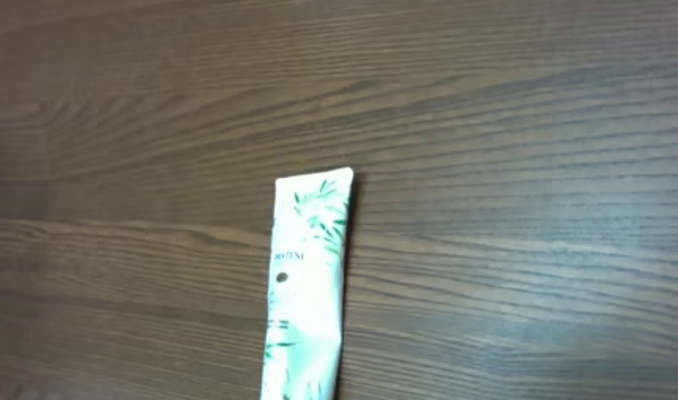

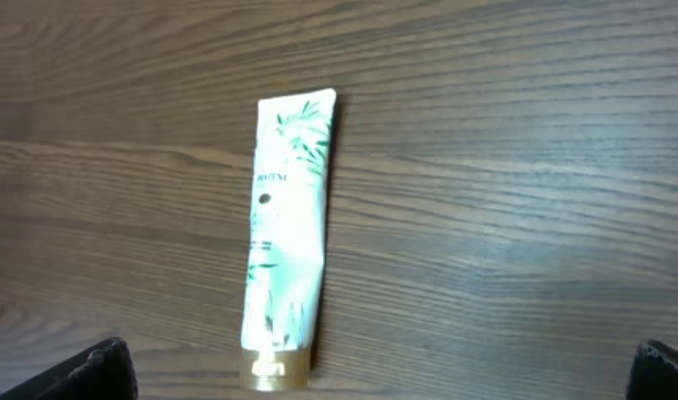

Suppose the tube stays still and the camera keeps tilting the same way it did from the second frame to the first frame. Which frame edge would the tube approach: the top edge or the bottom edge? the bottom edge
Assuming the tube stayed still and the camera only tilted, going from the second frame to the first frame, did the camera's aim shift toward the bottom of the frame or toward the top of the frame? toward the top of the frame
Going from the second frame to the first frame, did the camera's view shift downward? no
